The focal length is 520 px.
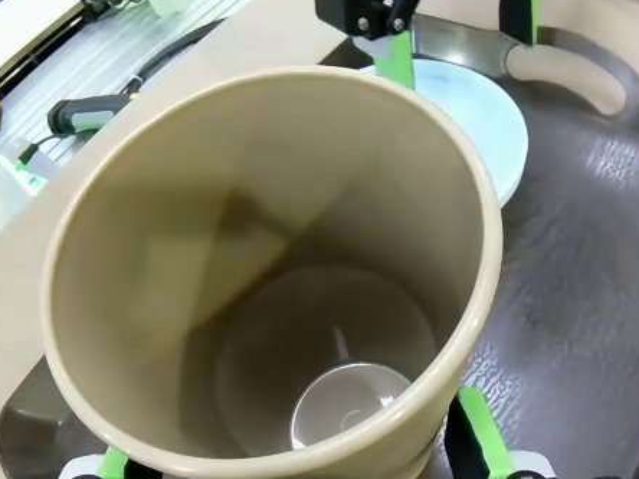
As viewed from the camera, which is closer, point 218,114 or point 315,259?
point 218,114

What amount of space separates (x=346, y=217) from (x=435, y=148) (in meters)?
0.043

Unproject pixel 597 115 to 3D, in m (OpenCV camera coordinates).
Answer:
(0.177, -0.079, 0.294)

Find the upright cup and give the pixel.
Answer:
[262,282]

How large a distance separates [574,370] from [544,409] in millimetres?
24

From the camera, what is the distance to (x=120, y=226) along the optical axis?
115 mm

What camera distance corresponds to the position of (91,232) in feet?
0.351

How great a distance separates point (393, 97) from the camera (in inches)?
4.03

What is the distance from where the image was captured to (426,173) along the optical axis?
0.108 m

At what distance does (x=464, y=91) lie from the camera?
25.2cm

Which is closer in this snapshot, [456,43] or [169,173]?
[169,173]

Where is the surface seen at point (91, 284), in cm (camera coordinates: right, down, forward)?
(-5.0, 1.0, 10.6)

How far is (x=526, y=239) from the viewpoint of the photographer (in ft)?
0.844

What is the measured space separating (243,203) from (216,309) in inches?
1.32

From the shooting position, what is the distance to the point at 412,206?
122 mm

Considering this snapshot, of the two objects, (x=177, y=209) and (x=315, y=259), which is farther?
(x=315, y=259)

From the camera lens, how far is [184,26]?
2.428 feet

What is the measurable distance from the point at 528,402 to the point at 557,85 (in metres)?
0.212
